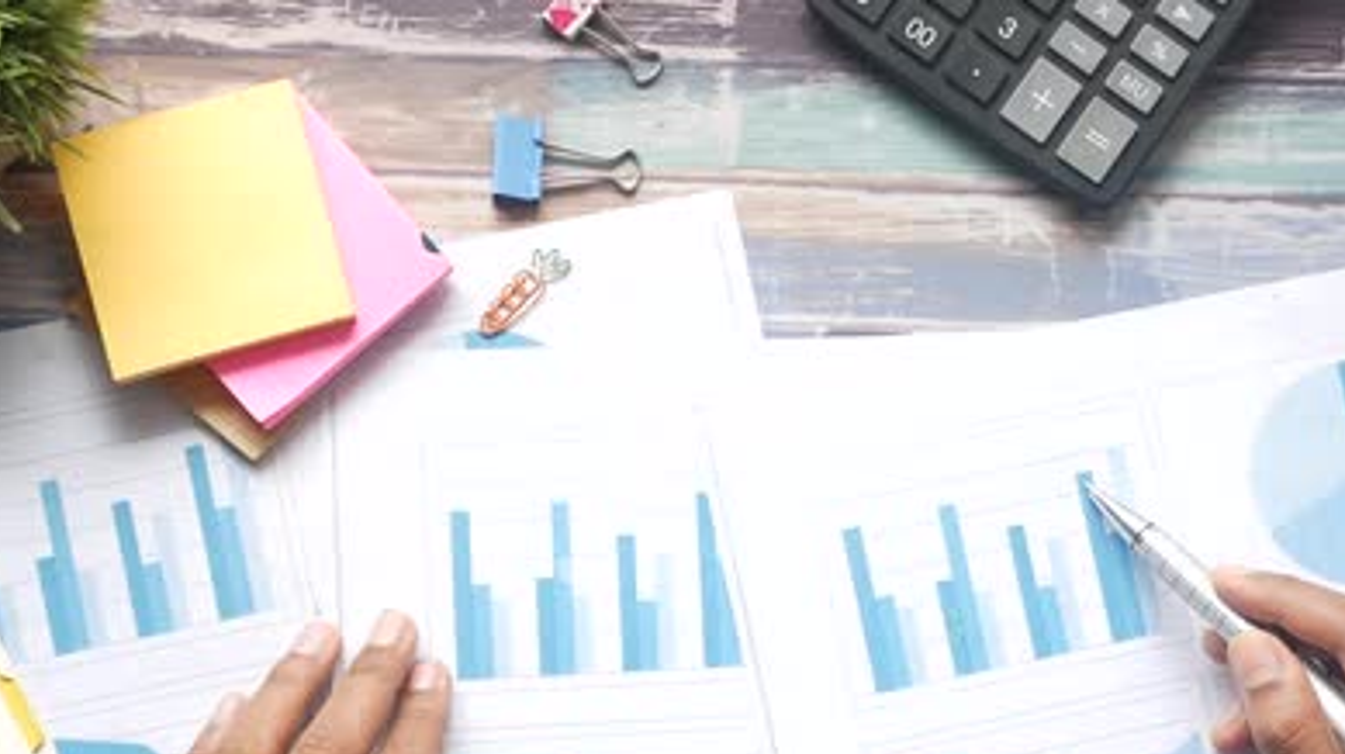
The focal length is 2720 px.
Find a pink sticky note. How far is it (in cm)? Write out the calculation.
Pixel: (368, 271)
Edges: (271, 427), (385, 188)
Span in pixels = √((385 − 271)² + (427 − 188)²) = 265 px
Actual span ≈ 8.4 cm
Depth = focal length × actual span / span in pixels = 2720 × 8.4 / 265 = 86.2 cm
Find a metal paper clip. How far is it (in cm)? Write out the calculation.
Pixel: (530, 164)
Edges: (496, 157), (641, 178)
Span in pixels = √((641 − 496)² + (178 − 157)²) = 147 px
Actual span ≈ 4.7 cm
Depth = focal length × actual span / span in pixels = 2720 × 4.7 / 147 = 87.0 cm
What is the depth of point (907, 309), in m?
0.883
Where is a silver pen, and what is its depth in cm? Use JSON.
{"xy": [1319, 665], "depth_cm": 83.8}
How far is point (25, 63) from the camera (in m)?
0.807
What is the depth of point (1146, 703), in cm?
86.5
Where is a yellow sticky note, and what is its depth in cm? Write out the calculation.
Pixel: (202, 230)
Edges: (105, 354), (299, 105)
Span in pixels = √((299 − 105)² + (354 − 105)²) = 316 px
Actual span ≈ 9.9 cm
Depth = focal length × actual span / span in pixels = 2720 × 9.9 / 316 = 85.2 cm
